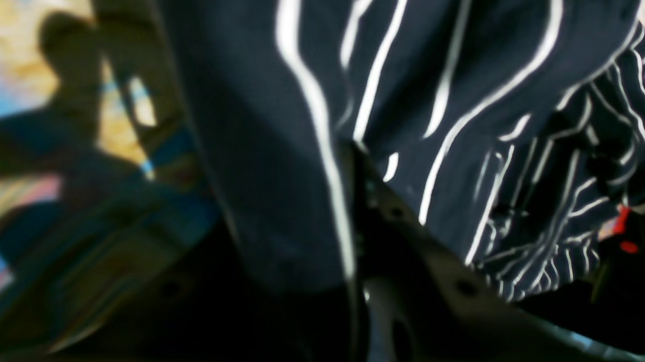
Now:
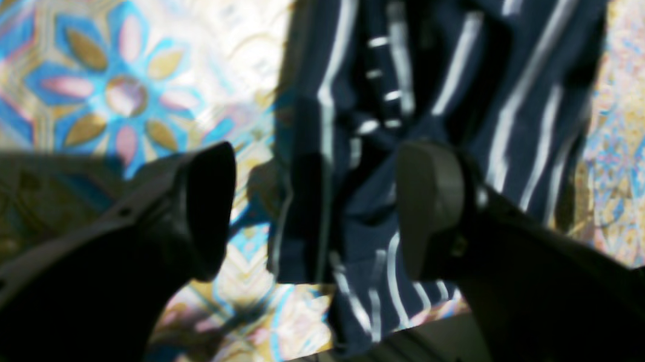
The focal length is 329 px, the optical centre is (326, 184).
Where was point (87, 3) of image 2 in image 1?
out of view
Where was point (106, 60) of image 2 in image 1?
out of view
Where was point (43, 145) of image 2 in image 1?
out of view
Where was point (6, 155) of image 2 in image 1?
out of view
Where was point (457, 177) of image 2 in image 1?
moved
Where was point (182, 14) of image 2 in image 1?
out of view
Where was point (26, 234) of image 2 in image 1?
out of view
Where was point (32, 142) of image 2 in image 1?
out of view
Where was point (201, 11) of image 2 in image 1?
out of view
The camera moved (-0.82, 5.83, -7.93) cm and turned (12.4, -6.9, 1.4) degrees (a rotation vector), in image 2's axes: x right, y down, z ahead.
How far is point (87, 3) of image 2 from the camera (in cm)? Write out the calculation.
Match in image 1: out of view, so can't triangulate
Estimated depth ~ 13.2 cm
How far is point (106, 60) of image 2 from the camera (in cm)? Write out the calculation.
Match in image 1: out of view, so can't triangulate
Estimated depth ~ 13.8 cm
